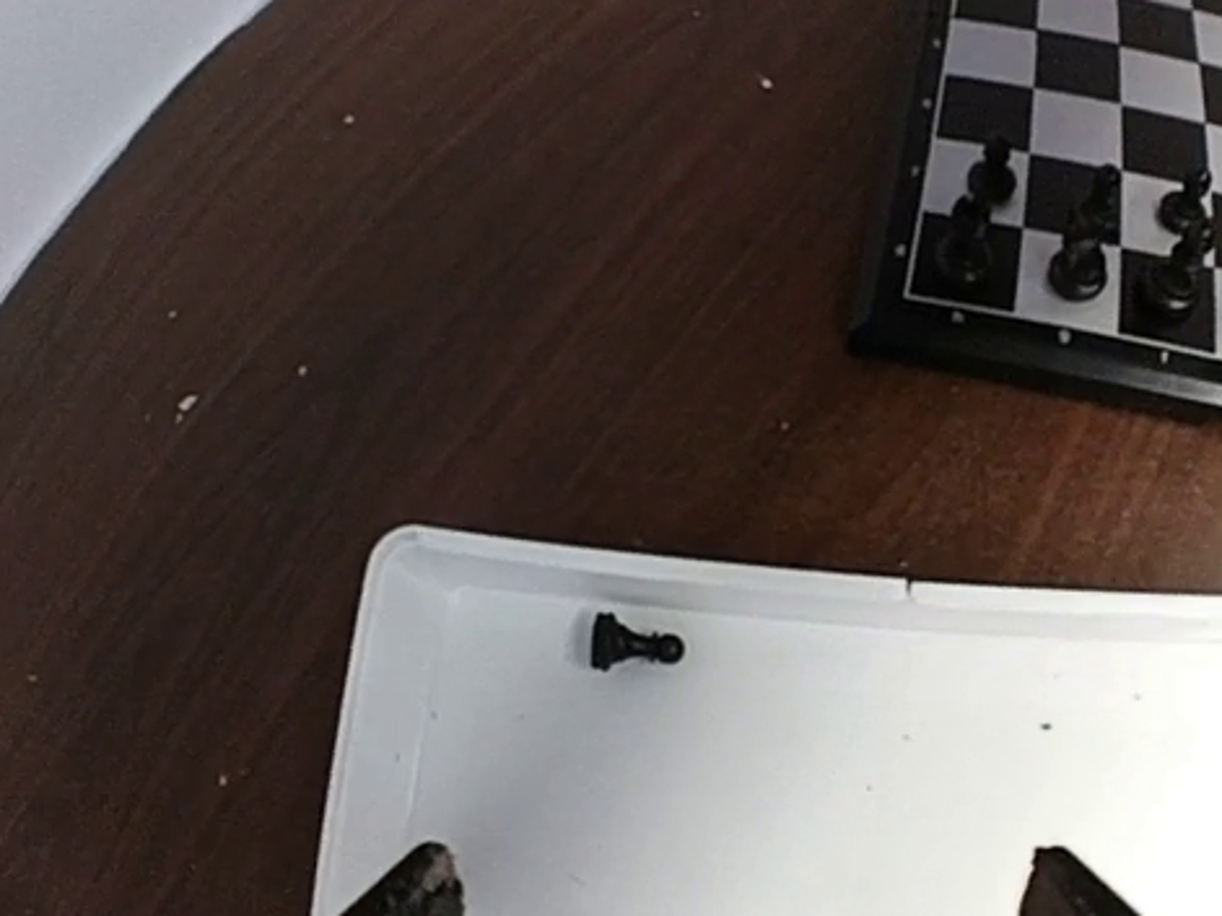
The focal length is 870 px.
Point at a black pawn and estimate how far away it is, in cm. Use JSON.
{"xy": [616, 642], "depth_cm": 22.8}
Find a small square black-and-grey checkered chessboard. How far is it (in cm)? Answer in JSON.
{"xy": [1093, 50], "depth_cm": 27.9}
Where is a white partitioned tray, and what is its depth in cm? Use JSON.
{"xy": [758, 842], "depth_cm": 21.0}
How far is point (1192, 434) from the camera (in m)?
0.239
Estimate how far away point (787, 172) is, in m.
0.292
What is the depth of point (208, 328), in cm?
30.2
